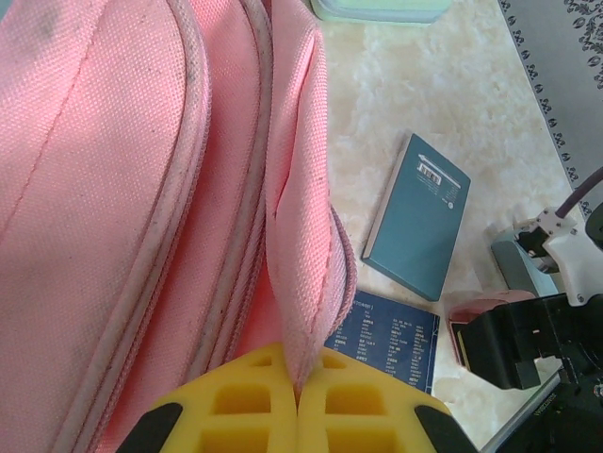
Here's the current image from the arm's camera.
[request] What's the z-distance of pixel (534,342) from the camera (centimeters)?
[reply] Estimated at 28.2 cm.
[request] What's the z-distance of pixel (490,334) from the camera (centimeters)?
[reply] Estimated at 29.3 cm.
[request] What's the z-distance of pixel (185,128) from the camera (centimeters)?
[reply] Estimated at 11.3 cm.
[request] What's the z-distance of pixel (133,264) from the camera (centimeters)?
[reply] Estimated at 10.9 cm.
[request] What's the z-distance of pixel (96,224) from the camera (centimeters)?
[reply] Estimated at 10.8 cm.
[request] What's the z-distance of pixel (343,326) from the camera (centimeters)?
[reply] Estimated at 31.4 cm.
